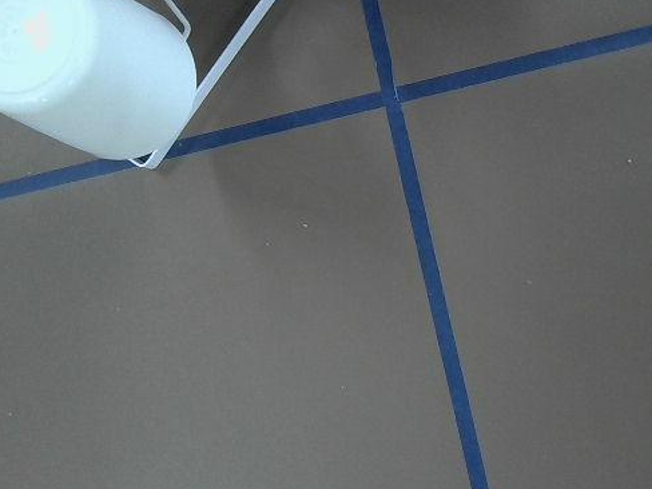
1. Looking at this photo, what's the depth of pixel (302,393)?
38.1 centimetres.
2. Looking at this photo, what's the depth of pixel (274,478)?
38.5 centimetres.
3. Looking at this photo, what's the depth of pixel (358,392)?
37.6 centimetres.
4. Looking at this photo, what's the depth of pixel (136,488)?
39.7 centimetres.
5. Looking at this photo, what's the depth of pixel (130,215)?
39.3 centimetres.
